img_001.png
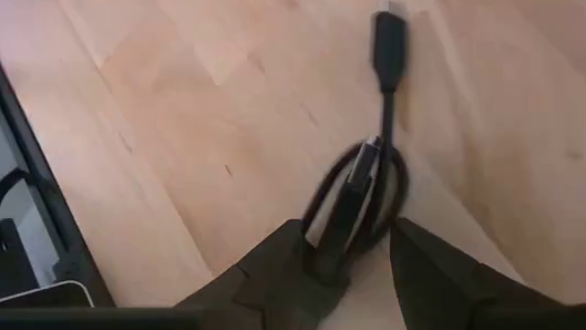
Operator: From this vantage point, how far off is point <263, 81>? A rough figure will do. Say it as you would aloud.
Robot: Fourteen centimetres
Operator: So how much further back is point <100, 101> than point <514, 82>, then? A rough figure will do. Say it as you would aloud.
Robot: Eight centimetres
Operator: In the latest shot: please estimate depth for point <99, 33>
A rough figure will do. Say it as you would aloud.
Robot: Eighteen centimetres
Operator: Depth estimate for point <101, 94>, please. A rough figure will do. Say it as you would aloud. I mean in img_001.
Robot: Eighteen centimetres
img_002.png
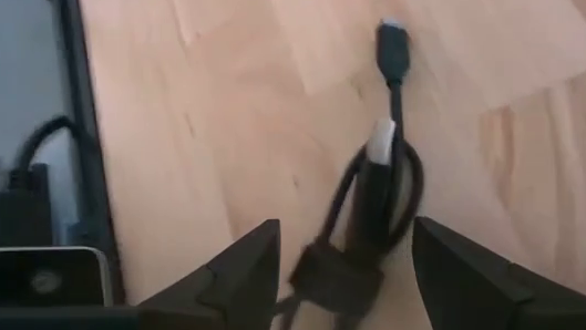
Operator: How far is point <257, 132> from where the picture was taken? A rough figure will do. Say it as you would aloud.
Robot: Fifteen centimetres
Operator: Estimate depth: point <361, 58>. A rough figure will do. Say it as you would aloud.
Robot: Thirteen centimetres
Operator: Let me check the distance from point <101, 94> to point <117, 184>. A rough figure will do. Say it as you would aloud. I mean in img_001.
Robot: Four centimetres
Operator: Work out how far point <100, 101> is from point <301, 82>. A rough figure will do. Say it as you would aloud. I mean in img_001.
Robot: Eleven centimetres
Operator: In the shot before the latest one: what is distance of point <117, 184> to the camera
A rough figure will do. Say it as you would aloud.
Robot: Seventeen centimetres
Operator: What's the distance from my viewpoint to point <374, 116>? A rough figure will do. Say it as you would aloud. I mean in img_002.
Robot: Thirteen centimetres
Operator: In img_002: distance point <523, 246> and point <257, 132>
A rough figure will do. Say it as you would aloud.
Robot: Ten centimetres
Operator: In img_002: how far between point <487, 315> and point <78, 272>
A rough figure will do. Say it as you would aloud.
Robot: Fourteen centimetres
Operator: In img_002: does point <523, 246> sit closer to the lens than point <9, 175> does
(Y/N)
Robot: Y
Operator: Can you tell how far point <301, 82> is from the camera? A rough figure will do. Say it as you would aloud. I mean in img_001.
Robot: Thirteen centimetres
